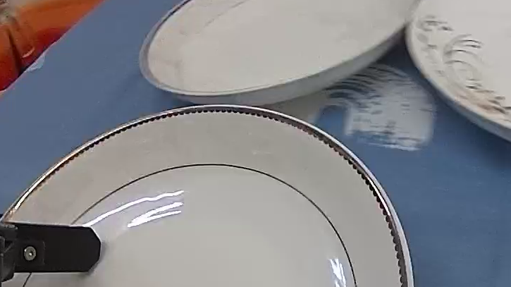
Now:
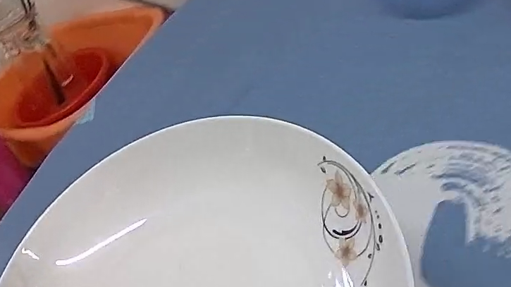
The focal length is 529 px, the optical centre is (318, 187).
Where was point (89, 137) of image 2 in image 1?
[36, 80]
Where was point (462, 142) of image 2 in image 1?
hidden
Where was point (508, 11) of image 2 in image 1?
out of view
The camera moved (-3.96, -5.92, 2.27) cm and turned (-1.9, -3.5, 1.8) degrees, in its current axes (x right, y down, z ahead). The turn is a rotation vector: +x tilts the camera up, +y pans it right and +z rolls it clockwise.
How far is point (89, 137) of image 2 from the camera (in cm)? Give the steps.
Same point in image 1: (36, 80)
Lens distortion: too large to triangulate
Depth ≈ 39.7 cm
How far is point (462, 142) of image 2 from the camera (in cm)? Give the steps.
Same point in image 1: hidden, so can't triangulate
Depth ≈ 27.4 cm
